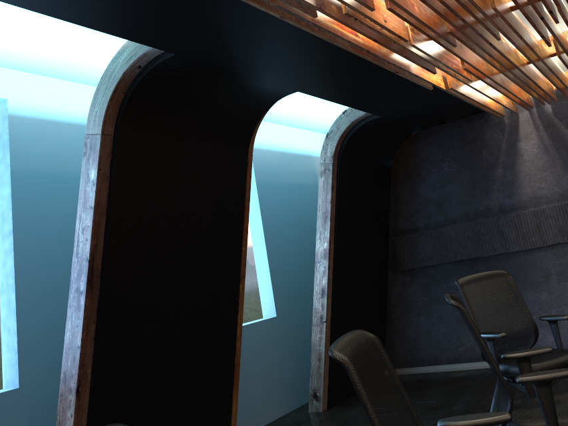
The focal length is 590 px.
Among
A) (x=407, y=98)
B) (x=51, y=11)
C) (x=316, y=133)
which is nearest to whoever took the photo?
(x=51, y=11)

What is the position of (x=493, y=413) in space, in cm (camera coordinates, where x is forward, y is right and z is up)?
(253, 85, -80)

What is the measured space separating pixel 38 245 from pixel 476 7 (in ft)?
12.5

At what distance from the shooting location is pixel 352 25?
357 cm

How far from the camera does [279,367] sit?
7279 millimetres

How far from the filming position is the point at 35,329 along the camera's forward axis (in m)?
4.82

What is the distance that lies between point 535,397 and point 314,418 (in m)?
3.51

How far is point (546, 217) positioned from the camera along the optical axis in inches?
279

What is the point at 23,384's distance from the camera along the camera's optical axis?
184 inches

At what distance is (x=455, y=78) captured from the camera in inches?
202

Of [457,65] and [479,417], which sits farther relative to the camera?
[457,65]

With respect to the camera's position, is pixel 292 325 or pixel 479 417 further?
pixel 292 325

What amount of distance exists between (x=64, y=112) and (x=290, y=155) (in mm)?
3712

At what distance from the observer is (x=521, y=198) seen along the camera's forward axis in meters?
7.26

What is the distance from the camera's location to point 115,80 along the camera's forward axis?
404cm

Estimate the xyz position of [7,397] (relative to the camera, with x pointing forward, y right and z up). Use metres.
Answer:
(4.57, -1.97, -1.29)

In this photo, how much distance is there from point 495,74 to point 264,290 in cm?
377

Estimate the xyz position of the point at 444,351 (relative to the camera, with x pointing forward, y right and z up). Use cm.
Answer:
(787, 205, -174)

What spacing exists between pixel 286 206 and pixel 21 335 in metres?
4.01

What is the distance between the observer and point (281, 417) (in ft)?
23.2

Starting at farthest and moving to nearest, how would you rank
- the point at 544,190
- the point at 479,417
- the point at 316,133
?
the point at 316,133, the point at 544,190, the point at 479,417

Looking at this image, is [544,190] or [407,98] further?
[544,190]

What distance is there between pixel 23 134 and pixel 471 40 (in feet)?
12.2
